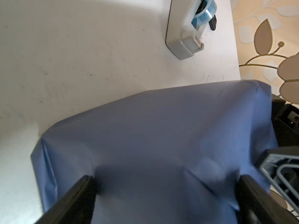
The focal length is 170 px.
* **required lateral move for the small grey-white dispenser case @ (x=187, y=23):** right
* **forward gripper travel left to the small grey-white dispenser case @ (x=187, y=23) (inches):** 8
